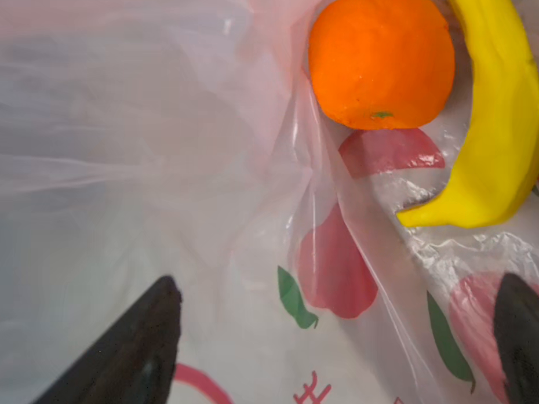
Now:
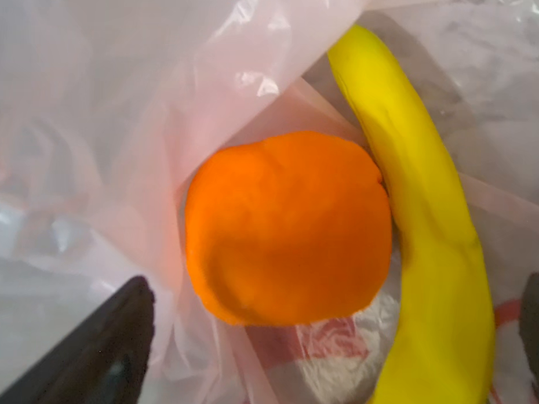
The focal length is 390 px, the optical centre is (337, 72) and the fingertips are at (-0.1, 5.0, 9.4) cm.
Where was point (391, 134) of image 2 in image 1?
out of view
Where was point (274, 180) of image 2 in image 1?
[371, 10]
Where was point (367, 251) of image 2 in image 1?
[437, 54]
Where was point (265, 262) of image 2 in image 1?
[371, 58]
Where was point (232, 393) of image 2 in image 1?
[328, 189]
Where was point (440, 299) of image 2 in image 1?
[502, 101]
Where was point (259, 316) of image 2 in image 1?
[361, 97]
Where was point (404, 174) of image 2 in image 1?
[476, 18]
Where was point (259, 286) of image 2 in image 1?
[362, 73]
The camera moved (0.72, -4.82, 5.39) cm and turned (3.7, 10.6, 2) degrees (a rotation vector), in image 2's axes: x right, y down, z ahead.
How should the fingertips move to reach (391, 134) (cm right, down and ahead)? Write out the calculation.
Match in image 1: out of view, so can't triangulate
Depth by eye ≈ 14.5 cm
Right of the camera ≈ 2.0 cm
Down from the camera ≈ 2.1 cm
From the fingertips = (right, down, depth) - fingertips = (2.0, 2.1, 14.5) - (-0.1, 5.0, 9.4) = (2.1, -2.9, 5.1) cm
Between the fingers? no
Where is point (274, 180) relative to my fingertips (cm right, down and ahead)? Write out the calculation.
Match in image 1: (371, 10)
Lens distortion: small, but non-square pixels can throw off triangulation
Depth by eye ≈ 12.2 cm
Right of the camera ≈ -2.0 cm
Down from the camera ≈ 3.2 cm
From the fingertips = (right, down, depth) - fingertips = (-2.0, 3.2, 12.2) - (-0.1, 5.0, 9.4) = (-1.9, -1.8, 2.8) cm
Between the fingers? no
